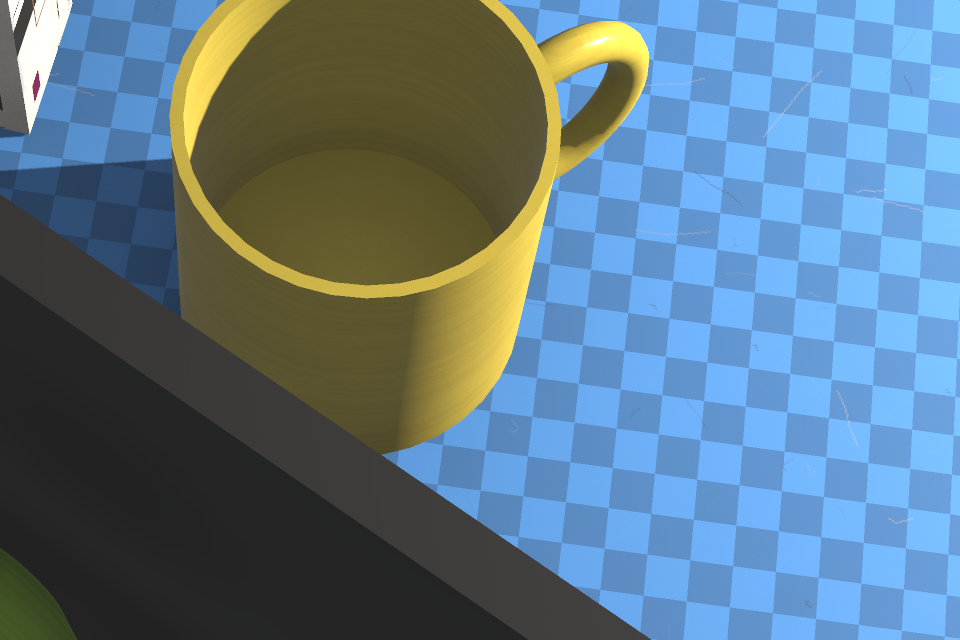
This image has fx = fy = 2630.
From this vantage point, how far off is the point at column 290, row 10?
60.2 centimeters

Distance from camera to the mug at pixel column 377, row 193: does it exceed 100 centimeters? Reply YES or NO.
NO

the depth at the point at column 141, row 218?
66.6 centimeters

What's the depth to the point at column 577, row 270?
67.0 centimeters

